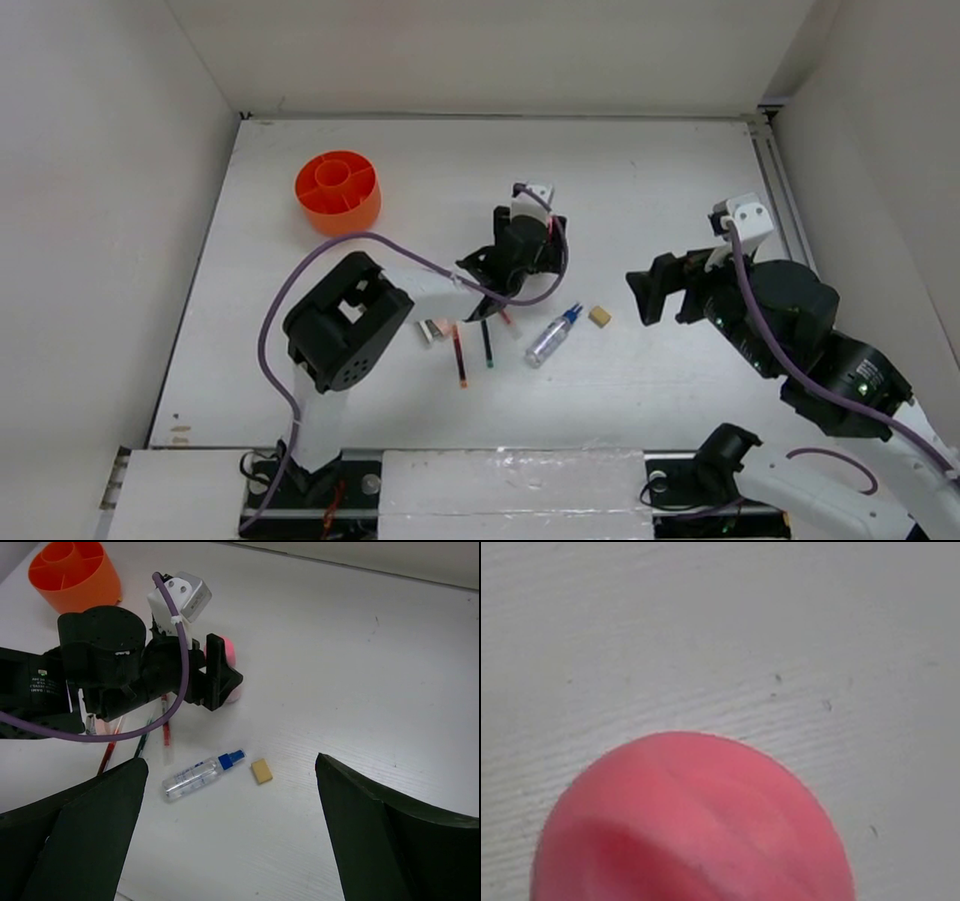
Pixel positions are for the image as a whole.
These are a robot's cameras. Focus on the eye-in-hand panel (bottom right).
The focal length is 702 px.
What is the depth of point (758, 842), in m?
0.078
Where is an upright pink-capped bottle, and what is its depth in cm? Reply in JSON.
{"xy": [692, 891], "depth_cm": 7.5}
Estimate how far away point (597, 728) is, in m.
0.217
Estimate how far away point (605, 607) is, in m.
0.227
